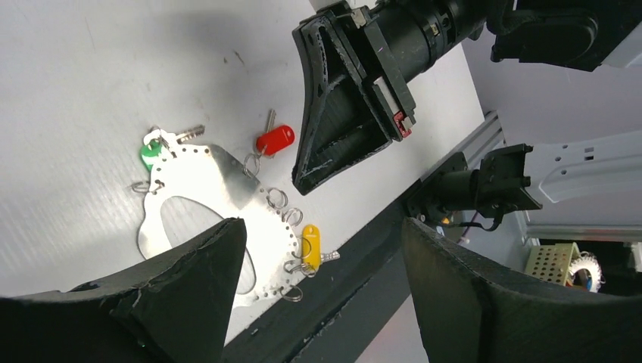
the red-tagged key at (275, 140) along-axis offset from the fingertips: 169 millimetres
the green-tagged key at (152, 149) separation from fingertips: 189 millimetres
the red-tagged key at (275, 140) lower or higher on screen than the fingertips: higher
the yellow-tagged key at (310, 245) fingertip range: 208 millimetres
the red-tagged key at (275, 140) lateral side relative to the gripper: left
